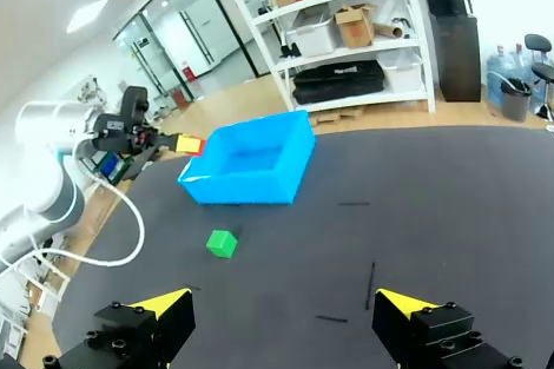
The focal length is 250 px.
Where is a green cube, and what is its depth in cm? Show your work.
Location: (221, 242)
Edge pixels: (208, 236), (235, 250)
Size in the image = sqrt((235 - 208)^2 + (250 - 236)^2) = 30 px
True size: about 4.6 cm
Distance = focal length * true size / size in the image = 250 * 4.6 / 30 = 38.3 cm
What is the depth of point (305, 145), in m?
0.42
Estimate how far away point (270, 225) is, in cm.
38.0
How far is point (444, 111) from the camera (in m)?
1.49
